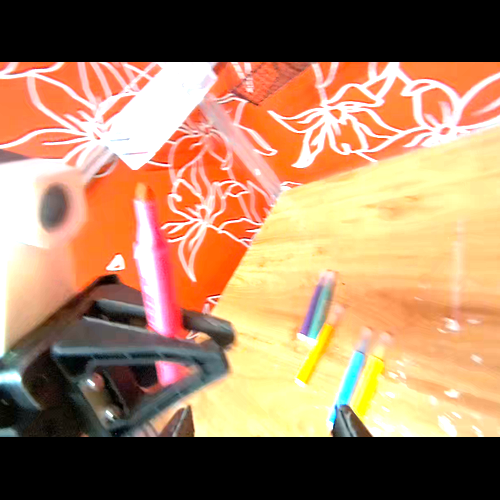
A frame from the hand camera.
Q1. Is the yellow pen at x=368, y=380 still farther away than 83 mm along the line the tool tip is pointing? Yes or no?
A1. Yes

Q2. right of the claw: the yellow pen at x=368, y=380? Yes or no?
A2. Yes

